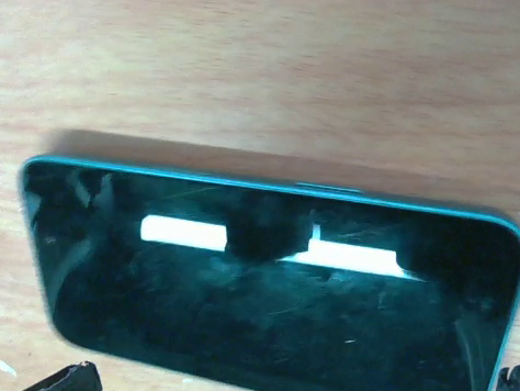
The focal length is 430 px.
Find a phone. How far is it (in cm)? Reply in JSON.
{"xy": [353, 301], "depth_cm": 11.9}
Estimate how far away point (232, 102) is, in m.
0.115
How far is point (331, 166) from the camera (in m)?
0.114
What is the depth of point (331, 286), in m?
0.119
